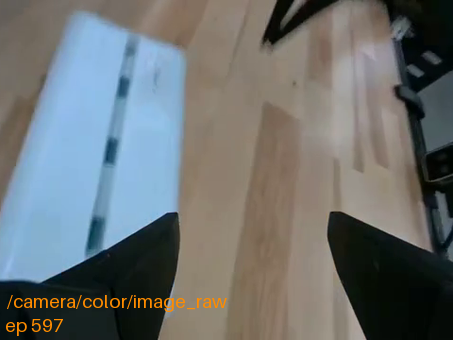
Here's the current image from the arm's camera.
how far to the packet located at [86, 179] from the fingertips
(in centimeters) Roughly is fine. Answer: ~10 cm.
